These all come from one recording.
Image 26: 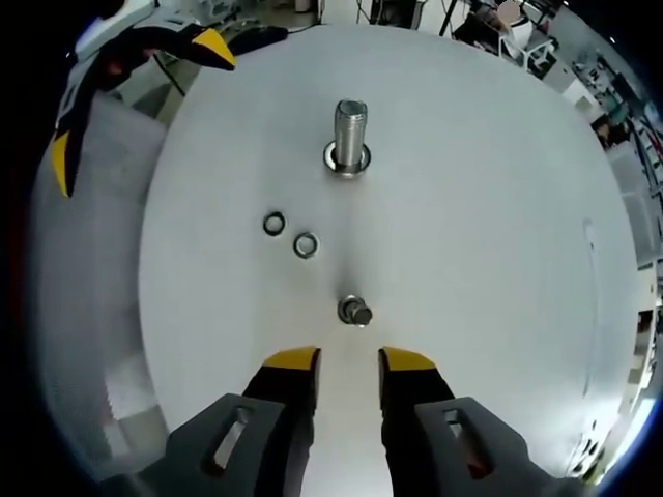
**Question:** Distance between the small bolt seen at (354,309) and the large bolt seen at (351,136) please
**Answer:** 108 millimetres

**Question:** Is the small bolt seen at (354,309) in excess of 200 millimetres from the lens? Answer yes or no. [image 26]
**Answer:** no

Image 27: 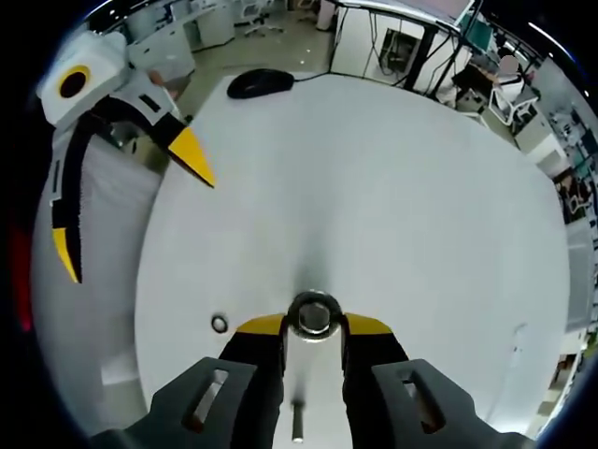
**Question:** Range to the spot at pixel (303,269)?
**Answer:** 189 millimetres

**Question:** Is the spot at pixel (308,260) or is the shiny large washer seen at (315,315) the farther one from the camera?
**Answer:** the spot at pixel (308,260)

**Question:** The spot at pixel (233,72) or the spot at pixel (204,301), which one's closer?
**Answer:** the spot at pixel (204,301)

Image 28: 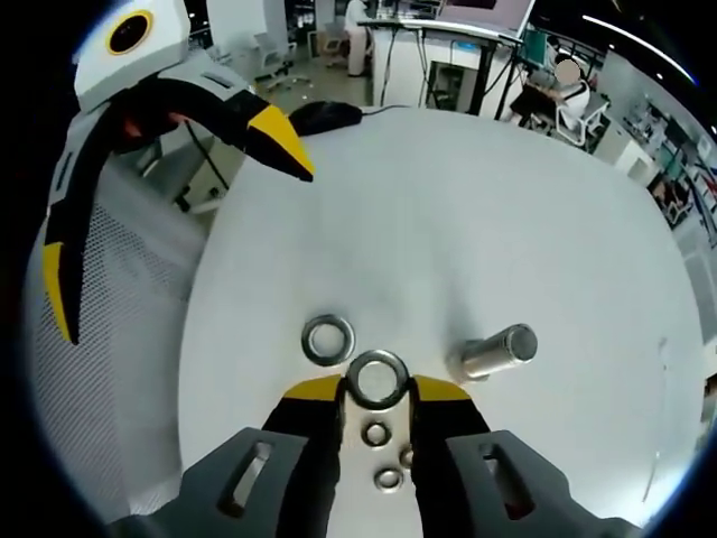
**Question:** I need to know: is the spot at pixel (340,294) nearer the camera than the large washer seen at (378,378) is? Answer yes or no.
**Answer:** no

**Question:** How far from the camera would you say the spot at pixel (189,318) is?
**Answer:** 157 millimetres

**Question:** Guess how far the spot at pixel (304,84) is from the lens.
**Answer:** 2337 millimetres

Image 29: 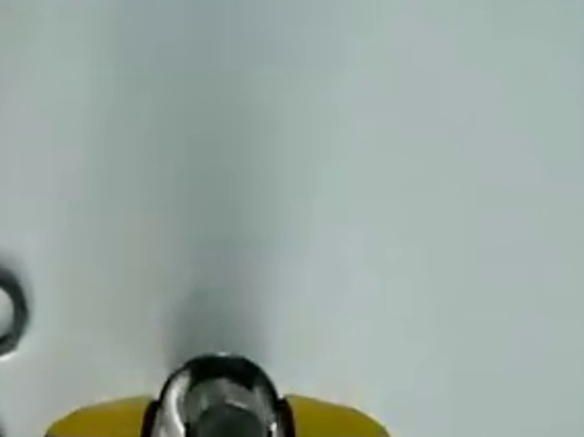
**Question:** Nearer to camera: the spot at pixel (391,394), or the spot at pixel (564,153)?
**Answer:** the spot at pixel (391,394)

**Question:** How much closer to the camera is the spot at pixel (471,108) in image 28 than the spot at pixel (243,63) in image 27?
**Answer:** 996 millimetres

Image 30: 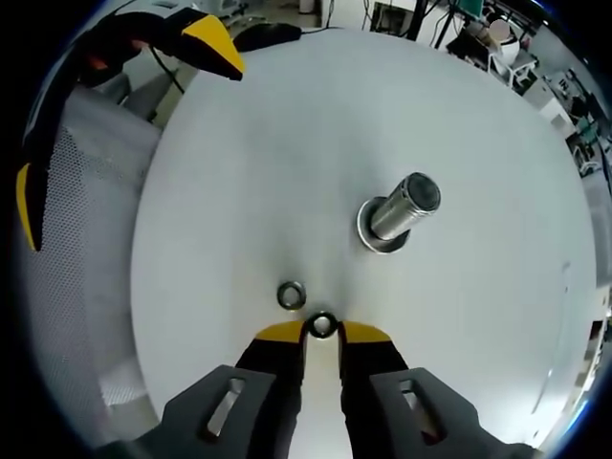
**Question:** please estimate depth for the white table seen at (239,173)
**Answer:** 148 millimetres

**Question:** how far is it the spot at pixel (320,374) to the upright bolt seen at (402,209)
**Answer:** 116 millimetres

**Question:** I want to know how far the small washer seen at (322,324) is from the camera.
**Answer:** 122 millimetres

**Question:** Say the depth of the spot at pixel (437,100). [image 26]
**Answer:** 194 millimetres

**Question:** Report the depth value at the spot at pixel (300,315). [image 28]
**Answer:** 161 millimetres

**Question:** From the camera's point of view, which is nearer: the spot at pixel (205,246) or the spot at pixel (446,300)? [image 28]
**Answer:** the spot at pixel (446,300)

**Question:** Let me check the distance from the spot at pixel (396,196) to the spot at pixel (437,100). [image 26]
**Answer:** 154 millimetres

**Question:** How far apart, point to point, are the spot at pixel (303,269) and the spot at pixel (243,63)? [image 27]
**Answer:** 2422 millimetres

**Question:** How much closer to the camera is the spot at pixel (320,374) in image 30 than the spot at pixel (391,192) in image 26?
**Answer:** 52 millimetres

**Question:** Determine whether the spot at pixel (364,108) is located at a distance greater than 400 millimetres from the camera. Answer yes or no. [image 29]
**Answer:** no

